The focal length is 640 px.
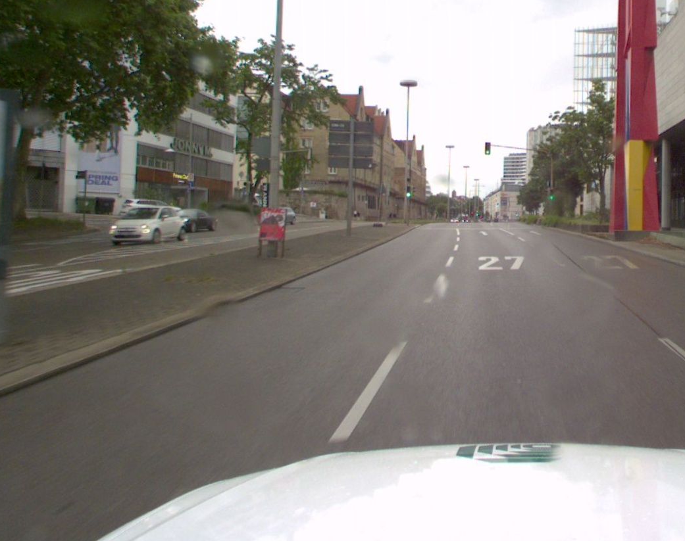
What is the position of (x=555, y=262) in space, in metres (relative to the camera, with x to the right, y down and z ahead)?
(5.60, -0.14, 16.07)

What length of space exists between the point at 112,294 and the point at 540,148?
49.2 metres

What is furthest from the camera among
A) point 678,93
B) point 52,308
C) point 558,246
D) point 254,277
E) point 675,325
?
point 678,93

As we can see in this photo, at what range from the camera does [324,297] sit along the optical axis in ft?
37.5

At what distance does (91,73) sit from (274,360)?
3164cm

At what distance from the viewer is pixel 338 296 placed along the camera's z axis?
1136 cm

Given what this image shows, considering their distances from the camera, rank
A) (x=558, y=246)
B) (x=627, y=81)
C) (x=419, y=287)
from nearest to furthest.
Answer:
(x=419, y=287) < (x=558, y=246) < (x=627, y=81)

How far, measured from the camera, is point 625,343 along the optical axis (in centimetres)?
666

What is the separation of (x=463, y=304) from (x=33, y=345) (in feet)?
17.8

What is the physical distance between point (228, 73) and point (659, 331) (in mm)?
31355

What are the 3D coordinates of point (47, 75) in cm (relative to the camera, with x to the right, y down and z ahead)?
(-1211, -838, 3059)

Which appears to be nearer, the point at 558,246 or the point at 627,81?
the point at 558,246

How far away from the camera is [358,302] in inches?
421

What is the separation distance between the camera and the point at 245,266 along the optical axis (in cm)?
1552

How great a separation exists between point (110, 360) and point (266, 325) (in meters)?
2.07

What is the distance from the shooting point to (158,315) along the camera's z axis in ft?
31.0

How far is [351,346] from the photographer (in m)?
7.43

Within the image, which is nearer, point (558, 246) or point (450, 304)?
point (450, 304)

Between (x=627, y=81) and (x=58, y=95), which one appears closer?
(x=627, y=81)

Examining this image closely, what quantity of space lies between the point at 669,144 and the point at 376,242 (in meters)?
28.2

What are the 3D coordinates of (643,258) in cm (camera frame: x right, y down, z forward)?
(867, -26, 1709)

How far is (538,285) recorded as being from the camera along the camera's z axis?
11.6m

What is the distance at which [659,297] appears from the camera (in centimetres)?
968
